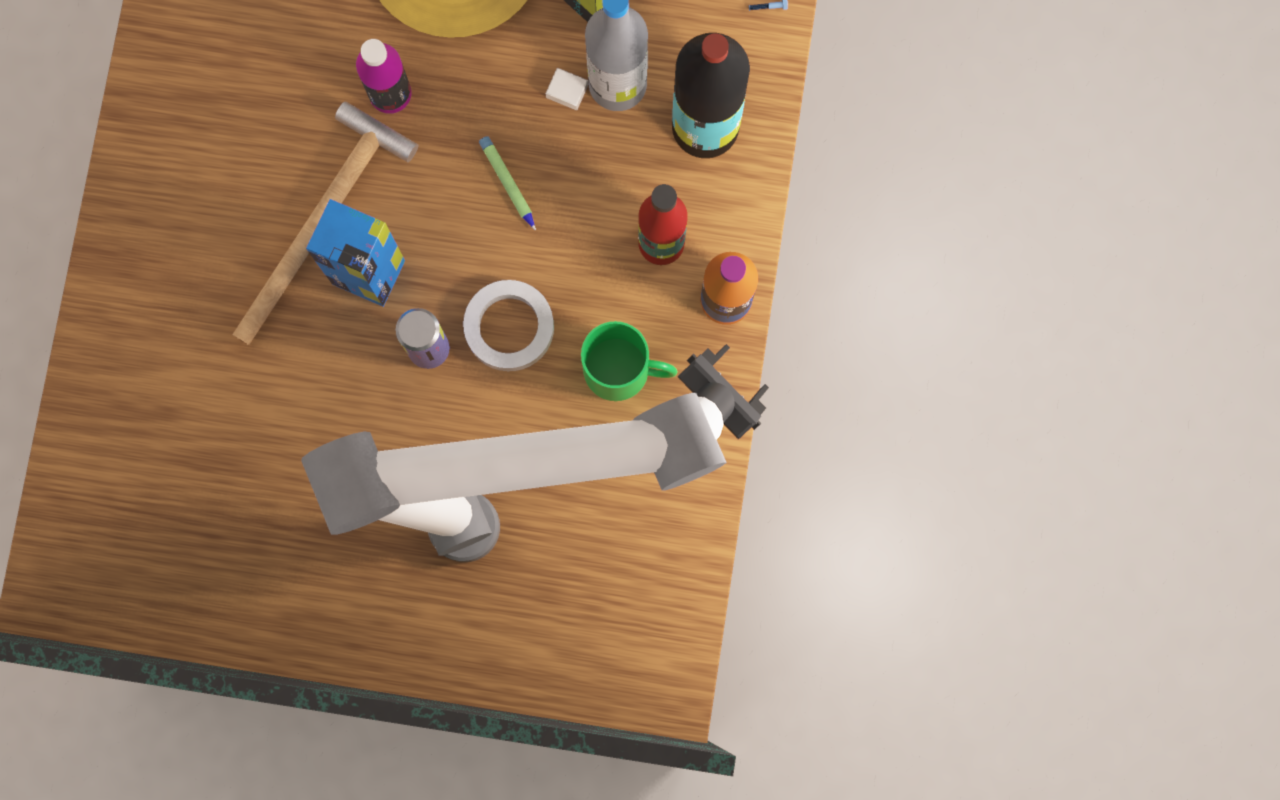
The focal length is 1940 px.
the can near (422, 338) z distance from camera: 8 feet
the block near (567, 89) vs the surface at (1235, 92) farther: the surface at (1235, 92)
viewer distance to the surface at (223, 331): 8 feet
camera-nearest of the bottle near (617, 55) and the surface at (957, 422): the bottle near (617, 55)
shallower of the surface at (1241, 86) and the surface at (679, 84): the surface at (679, 84)
